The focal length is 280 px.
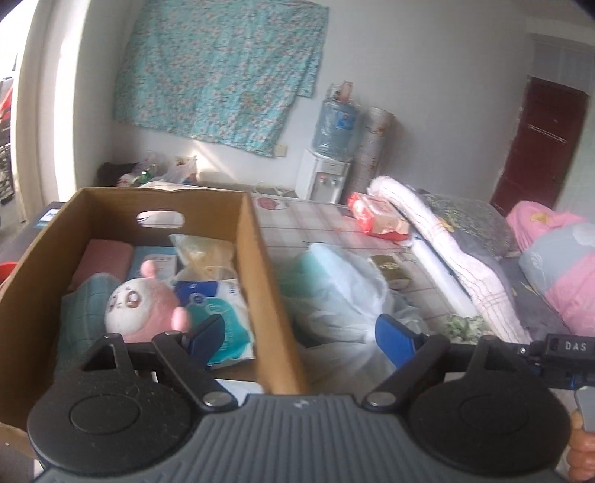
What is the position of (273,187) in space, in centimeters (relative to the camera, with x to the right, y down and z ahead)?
(-20.1, -48.8, 202.6)

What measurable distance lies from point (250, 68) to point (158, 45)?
658 millimetres

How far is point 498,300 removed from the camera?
432mm

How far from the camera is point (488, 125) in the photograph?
81.04 inches

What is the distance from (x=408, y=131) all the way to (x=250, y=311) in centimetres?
216.9

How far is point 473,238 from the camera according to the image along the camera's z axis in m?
0.62

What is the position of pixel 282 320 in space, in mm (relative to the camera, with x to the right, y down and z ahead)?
(-15, 56, 224)

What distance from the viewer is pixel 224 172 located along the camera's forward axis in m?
1.90

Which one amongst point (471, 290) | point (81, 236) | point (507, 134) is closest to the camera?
point (81, 236)

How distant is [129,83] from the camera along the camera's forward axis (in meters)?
1.30

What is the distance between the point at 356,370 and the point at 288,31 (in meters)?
1.96

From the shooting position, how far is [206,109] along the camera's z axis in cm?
159.0

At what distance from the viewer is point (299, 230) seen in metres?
0.60

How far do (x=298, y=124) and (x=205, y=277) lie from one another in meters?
1.74

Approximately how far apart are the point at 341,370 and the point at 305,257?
16.8 cm

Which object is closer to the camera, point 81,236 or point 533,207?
point 81,236

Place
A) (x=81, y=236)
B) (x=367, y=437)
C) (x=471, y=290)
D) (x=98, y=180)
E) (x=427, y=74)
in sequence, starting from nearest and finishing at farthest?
(x=367, y=437), (x=81, y=236), (x=471, y=290), (x=98, y=180), (x=427, y=74)

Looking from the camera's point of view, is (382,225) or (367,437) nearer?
(367,437)

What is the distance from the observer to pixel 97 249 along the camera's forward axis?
13.60 inches

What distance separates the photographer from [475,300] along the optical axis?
18.29 inches

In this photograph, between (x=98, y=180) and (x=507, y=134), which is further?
(x=507, y=134)

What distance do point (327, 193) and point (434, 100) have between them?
125.5 centimetres

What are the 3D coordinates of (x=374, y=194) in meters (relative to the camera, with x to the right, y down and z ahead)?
(0.228, -0.178, 0.820)
